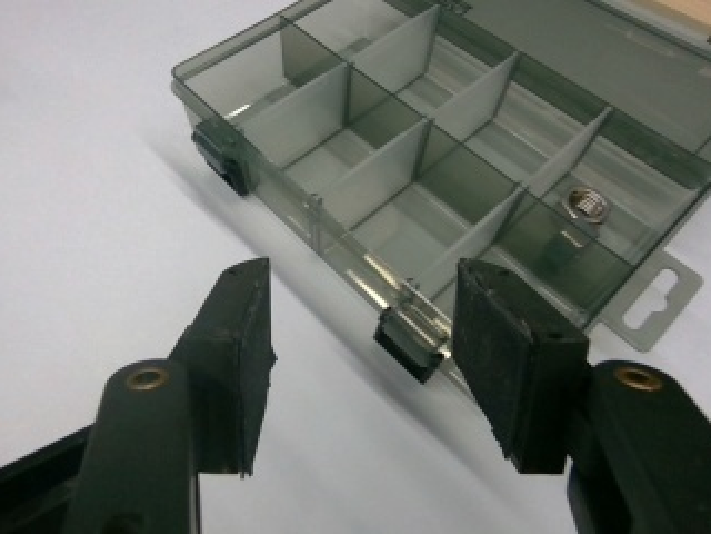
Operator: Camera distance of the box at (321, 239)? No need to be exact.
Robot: approximately 20cm
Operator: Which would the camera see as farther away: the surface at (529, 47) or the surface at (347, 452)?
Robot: the surface at (529, 47)
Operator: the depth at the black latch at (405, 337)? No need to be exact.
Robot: approximately 17cm
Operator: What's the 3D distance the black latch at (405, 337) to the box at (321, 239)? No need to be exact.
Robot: approximately 5cm
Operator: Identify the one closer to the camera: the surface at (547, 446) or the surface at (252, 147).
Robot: the surface at (547, 446)
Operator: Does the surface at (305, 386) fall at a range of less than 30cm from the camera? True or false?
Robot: true
